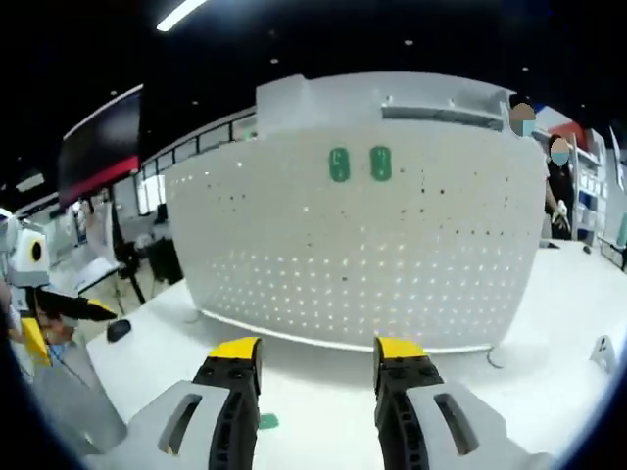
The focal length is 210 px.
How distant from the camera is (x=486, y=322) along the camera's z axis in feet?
0.817

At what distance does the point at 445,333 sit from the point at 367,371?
0.146 meters

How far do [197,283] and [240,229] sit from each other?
21.7cm

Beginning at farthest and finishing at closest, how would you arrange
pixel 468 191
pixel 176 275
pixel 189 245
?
pixel 176 275 → pixel 189 245 → pixel 468 191

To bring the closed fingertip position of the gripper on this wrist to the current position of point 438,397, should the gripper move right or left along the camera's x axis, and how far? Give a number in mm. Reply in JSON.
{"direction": "right", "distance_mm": 27}

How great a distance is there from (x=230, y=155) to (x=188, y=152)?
4.931m

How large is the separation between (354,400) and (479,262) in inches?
10.65

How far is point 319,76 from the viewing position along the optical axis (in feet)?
7.354

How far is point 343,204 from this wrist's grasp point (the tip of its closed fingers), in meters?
0.174

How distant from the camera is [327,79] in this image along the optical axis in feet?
7.324

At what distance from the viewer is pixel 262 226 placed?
12.39 inches

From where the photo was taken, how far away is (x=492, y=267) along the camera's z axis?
0.223 metres

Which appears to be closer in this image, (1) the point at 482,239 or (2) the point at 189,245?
(1) the point at 482,239

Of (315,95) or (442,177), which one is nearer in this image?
(442,177)

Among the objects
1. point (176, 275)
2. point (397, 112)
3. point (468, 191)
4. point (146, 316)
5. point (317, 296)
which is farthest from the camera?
point (176, 275)

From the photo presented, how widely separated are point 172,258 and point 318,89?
2.999 meters

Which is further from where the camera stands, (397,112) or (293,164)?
(397,112)

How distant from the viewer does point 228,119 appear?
3317 mm

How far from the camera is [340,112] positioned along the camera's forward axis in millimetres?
2363

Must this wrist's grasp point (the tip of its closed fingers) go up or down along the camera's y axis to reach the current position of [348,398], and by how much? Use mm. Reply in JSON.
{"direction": "down", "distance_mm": 177}

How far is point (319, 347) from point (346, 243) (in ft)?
0.700

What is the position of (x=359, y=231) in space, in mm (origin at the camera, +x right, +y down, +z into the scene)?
(55, -14, 271)

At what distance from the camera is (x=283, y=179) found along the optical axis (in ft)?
0.913

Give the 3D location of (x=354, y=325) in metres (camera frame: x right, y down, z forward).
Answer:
(0.062, 0.140, 0.325)

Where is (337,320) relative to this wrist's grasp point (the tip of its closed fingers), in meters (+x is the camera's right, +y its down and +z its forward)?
(0.023, 0.077, 0.203)

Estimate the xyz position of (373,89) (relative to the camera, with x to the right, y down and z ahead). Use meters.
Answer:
(0.742, -2.011, 2.120)

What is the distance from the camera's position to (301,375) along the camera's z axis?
294 mm
